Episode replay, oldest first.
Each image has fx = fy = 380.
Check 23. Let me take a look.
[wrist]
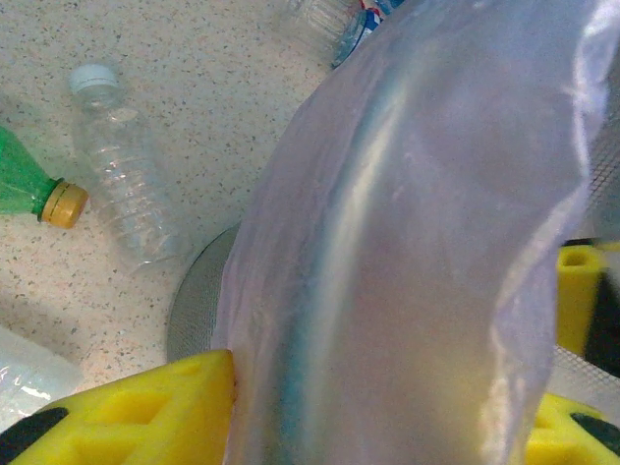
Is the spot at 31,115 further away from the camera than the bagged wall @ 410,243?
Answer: Yes
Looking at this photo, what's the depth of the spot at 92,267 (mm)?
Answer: 284
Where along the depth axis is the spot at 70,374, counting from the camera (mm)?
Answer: 235
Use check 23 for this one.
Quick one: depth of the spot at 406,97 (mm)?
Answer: 61
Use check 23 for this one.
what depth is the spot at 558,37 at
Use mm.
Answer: 63
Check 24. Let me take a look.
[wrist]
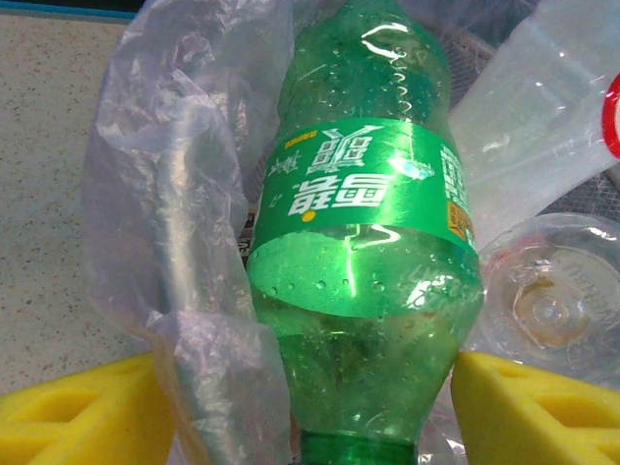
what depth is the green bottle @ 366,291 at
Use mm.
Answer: 92
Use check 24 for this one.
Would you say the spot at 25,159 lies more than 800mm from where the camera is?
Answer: No
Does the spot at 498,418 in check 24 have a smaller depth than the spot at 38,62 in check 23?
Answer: Yes
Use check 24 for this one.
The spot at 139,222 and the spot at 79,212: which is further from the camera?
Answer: spot at 79,212
